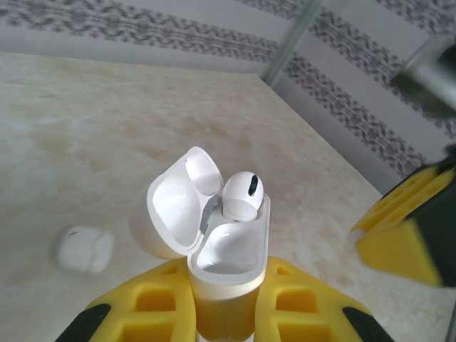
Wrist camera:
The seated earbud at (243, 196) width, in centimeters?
1.5 centimeters.
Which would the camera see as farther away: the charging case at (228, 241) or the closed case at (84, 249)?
The closed case.
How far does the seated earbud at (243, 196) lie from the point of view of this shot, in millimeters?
97 millimeters.
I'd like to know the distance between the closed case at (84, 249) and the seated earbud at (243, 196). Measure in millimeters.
218 millimeters.
